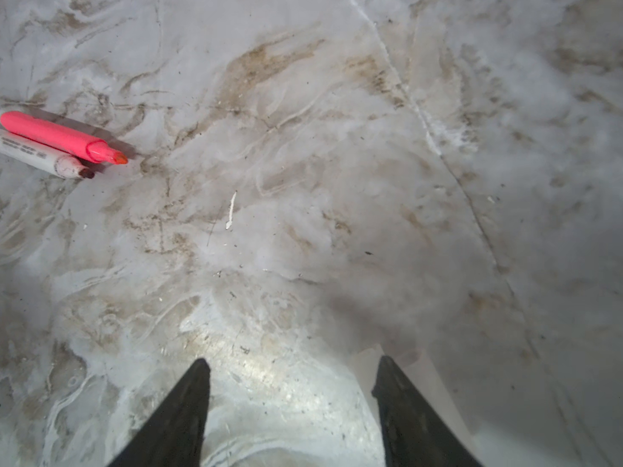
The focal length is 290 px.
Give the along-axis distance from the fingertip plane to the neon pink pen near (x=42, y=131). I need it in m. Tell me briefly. 0.134 m along the approach axis.
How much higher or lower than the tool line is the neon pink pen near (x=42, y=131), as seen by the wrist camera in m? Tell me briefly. 0.045 m up in the tool frame.
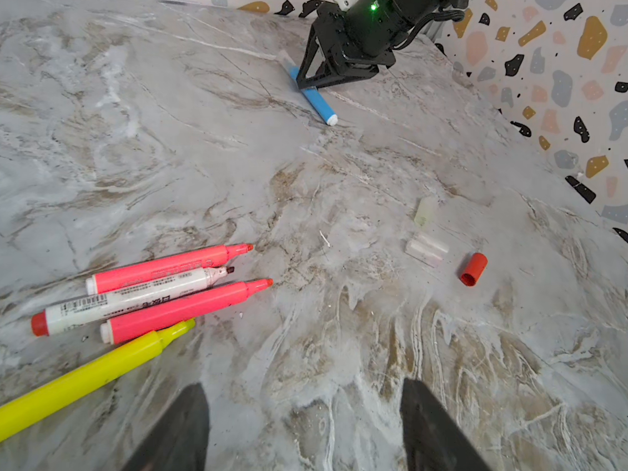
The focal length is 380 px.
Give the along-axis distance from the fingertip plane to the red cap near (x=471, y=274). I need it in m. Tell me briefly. 0.246 m along the approach axis.
